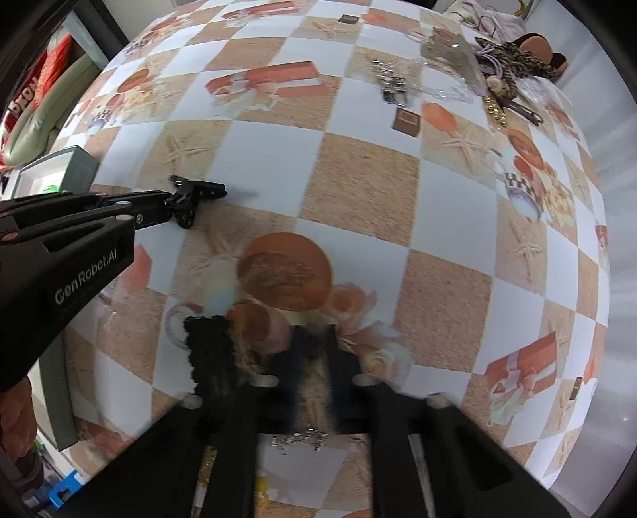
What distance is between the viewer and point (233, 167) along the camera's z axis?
0.141m

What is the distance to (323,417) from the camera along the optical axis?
12.4 centimetres

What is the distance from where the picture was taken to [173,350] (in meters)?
0.129

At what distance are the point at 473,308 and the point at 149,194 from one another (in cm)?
20.7

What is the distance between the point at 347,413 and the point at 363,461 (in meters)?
0.095

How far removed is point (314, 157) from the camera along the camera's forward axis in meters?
0.141

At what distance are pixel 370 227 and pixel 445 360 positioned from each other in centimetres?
9.3

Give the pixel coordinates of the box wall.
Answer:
[78, 167]

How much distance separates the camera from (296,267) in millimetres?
134

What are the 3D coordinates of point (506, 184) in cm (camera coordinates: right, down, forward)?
(15.1, -6.9, 13.8)

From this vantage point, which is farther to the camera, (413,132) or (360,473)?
(413,132)

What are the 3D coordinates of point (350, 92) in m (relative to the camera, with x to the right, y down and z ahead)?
(0.029, -0.135, 0.147)

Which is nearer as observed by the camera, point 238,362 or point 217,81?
point 238,362

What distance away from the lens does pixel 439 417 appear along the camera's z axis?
0.187 ft

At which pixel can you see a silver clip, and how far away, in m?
[392,85], 0.147 m

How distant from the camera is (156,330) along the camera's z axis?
0.131 meters

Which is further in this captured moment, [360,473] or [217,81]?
[217,81]

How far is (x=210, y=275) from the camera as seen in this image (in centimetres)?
13.4

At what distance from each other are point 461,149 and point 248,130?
0.508ft
